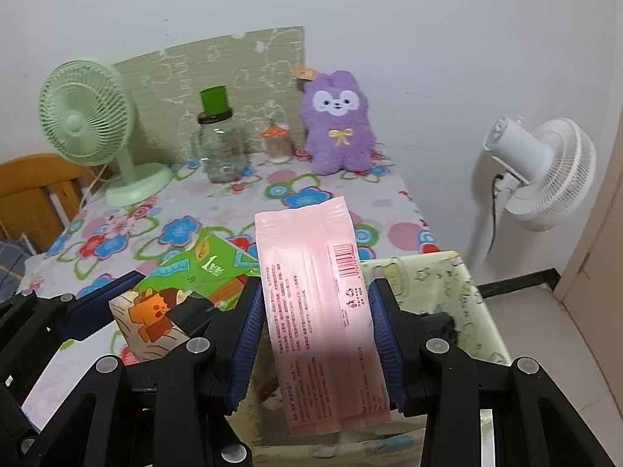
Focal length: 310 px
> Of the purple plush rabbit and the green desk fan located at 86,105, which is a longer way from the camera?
The purple plush rabbit.
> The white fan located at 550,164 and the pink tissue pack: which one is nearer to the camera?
The pink tissue pack.
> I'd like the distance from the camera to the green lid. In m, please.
0.520 meters.
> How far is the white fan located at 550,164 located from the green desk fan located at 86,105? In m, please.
0.927 meters.
